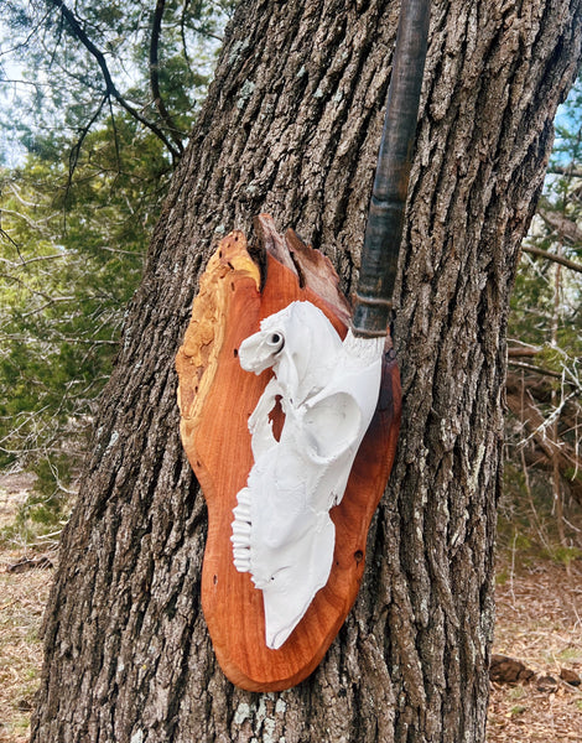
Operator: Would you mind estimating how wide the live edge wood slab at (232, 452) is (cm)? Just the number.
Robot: 23
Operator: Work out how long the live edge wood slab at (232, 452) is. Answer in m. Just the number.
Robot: 0.51
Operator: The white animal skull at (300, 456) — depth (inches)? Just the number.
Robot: 38
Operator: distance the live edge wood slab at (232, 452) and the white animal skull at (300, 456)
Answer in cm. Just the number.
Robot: 8
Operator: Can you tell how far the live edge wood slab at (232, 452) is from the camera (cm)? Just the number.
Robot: 101
